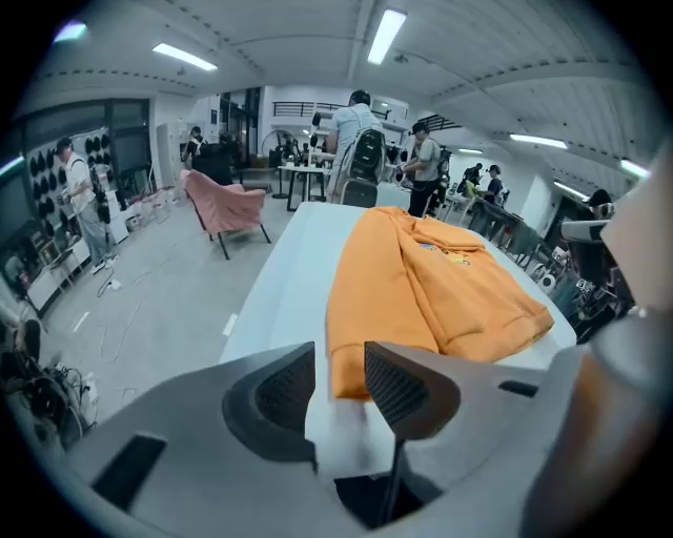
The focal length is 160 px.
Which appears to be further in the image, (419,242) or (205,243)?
(205,243)

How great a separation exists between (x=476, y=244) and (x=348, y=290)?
0.442 m

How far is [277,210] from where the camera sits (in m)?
2.562

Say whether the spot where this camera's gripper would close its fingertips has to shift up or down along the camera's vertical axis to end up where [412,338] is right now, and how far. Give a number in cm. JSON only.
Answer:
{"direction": "down", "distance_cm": 3.0}

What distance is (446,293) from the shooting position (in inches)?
7.15

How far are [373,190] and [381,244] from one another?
42.94 inches

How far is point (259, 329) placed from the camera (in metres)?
0.150

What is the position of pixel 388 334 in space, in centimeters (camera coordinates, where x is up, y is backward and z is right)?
(-7.7, -16.4, 5.4)

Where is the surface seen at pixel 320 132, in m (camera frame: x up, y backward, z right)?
(2.543, -2.496, -0.371)

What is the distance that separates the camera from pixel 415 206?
2.291 m

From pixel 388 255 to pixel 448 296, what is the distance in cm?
11.5

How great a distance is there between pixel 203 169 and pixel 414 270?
8.492 ft

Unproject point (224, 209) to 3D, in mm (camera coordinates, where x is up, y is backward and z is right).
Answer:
(491, -1164, -1004)

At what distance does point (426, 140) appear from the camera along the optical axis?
163.8cm

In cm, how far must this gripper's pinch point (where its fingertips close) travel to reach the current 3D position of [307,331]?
6.5

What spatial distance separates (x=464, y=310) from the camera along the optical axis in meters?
0.159

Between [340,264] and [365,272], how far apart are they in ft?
0.149

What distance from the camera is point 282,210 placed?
2598mm

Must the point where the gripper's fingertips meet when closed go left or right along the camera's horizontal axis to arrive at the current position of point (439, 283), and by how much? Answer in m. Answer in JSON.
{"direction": "right", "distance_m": 0.127}

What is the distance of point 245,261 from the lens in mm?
1435

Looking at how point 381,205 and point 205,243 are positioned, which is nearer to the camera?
point 205,243

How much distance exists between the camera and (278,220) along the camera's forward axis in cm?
224.5

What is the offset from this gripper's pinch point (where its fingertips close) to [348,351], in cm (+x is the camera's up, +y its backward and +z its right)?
(-3.0, -3.3, 0.1)

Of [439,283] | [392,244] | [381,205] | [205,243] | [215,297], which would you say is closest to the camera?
[439,283]

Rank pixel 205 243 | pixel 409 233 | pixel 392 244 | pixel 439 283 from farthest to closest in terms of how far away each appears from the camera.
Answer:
pixel 205 243 > pixel 409 233 > pixel 392 244 > pixel 439 283

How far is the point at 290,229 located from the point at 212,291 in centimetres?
123.6
